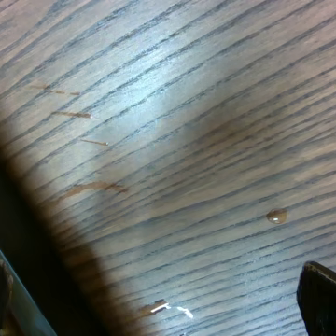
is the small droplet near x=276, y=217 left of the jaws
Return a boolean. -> False
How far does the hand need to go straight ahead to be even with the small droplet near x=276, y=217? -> Roughly 5.9 cm.
